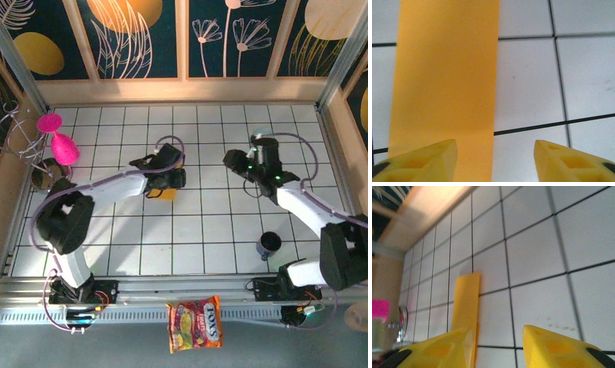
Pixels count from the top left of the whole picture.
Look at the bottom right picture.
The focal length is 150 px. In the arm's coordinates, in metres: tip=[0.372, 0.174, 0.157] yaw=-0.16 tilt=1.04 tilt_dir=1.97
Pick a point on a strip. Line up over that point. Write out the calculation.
Strip: pixel (465, 300)
Where the gripper would land: (570, 332)
Error right in the picture ≈ -0.214 m
Error up in the picture ≈ 0.075 m
Picture right, in the arm's axes = (cos(yaw), sin(yaw)) = (cos(-0.16), sin(-0.16)) = (0.987, -0.159)
Picture up, in the arm's axes = (-sin(yaw), cos(yaw)) = (0.159, 0.987)
Move = error right * picture right + error up * picture up = -0.214 * (0.987, -0.159) + 0.075 * (0.159, 0.987) = (-0.199, 0.108) m
Target = tip + move = (0.372, 0.174) + (-0.199, 0.108) = (0.173, 0.282) m
Distance to move = sqrt((-0.199)^2 + 0.108^2) = 0.226 m
Lined up before the move (within 0.02 m)? 0.226 >= 0.02, so no
